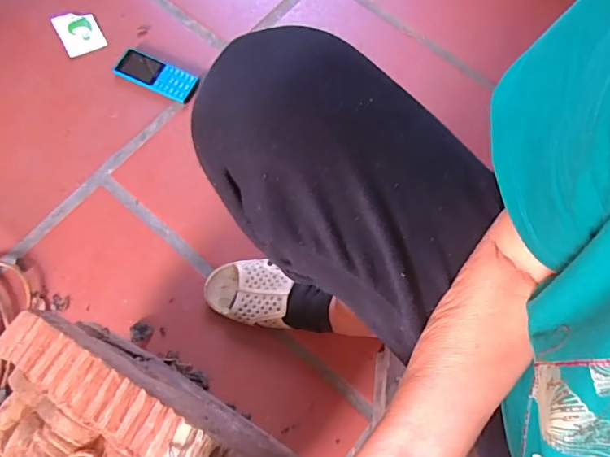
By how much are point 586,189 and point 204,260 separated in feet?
1.686

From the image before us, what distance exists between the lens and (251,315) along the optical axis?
59.5 centimetres

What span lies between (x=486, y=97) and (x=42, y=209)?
70.5 cm

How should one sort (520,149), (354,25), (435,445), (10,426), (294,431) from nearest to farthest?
(520,149) < (435,445) < (10,426) < (294,431) < (354,25)

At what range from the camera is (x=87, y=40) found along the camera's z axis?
73.4 centimetres

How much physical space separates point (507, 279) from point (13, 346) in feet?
1.285

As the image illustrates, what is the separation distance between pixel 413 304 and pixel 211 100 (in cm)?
18.4

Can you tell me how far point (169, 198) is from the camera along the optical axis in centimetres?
65.8

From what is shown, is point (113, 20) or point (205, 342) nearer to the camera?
point (205, 342)

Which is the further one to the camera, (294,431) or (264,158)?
(294,431)

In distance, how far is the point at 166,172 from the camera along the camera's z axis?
2.189ft

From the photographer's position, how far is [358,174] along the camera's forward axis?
25.6cm

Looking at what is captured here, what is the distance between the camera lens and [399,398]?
1.038 feet

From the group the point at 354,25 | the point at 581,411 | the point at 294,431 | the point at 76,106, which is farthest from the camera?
the point at 354,25

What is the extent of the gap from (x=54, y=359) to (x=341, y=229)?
278mm

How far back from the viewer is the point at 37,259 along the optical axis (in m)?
0.633

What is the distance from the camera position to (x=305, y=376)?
0.603 meters

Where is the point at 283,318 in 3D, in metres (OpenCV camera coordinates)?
(-0.027, 0.112, 0.583)

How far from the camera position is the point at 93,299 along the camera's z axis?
622 mm

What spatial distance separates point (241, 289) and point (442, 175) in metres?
0.369

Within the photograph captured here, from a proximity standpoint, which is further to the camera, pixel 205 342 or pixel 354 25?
pixel 354 25

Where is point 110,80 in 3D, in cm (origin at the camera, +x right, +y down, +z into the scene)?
(-30.1, -22.8, 72.3)

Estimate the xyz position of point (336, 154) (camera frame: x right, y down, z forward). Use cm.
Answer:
(1.7, -3.9, 24.7)
